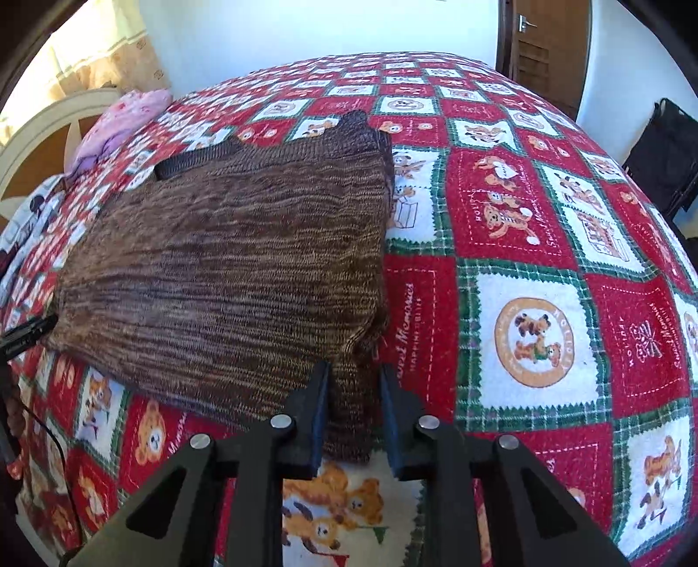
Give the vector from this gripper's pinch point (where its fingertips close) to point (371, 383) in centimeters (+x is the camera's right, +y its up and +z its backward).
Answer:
(0.8, 0.0, 1.6)

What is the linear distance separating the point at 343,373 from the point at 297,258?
0.071 metres

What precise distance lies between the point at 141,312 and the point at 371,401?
0.159 m

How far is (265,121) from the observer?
307mm

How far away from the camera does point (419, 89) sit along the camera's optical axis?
0.342m

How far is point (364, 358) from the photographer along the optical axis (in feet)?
0.392

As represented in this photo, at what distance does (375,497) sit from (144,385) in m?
0.140

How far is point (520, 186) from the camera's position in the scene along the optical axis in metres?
0.181

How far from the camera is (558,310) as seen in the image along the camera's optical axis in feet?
0.397

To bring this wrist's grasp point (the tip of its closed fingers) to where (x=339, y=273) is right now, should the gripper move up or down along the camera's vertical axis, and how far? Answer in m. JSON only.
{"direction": "up", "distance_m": 0.050}

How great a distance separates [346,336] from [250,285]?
62mm

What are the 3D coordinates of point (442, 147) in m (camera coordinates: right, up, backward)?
(0.090, 0.151, -0.223)

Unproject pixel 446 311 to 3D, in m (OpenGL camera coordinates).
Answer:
(0.049, -0.006, -0.134)

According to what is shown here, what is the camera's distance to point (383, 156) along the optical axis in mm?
190

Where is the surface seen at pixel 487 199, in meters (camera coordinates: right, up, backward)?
(0.103, 0.077, -0.175)

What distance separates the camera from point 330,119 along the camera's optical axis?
289 millimetres

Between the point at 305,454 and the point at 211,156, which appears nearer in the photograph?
the point at 305,454

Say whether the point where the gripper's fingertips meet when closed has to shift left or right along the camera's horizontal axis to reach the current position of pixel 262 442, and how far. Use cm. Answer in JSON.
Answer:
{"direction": "left", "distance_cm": 2.5}

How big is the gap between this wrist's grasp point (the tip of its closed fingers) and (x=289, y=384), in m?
0.032

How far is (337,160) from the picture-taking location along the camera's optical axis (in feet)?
0.636

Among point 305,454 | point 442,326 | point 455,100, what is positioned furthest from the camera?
point 455,100

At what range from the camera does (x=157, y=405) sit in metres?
0.121

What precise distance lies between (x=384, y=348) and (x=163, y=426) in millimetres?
135

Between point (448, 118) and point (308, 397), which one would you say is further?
point (448, 118)

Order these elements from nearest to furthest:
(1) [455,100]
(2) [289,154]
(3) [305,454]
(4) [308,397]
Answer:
(3) [305,454]
(4) [308,397]
(2) [289,154]
(1) [455,100]

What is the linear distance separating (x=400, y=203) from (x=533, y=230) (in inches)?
3.93

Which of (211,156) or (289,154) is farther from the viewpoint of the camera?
(211,156)
